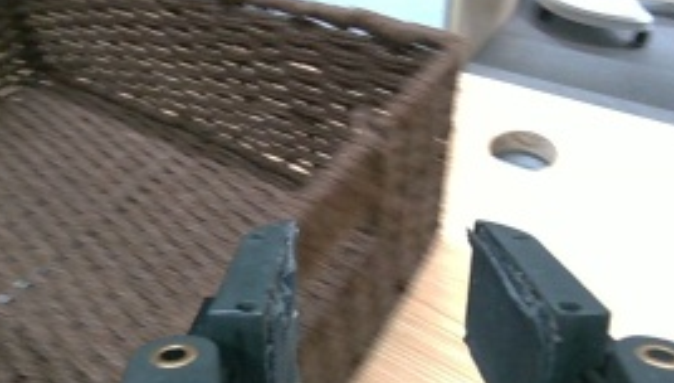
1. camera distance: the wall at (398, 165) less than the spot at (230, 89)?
Yep
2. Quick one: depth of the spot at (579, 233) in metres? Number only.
0.322
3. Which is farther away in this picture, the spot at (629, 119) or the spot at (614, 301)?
spot at (629, 119)
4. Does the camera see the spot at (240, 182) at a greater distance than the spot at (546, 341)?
Yep
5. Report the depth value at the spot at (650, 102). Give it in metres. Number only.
1.527
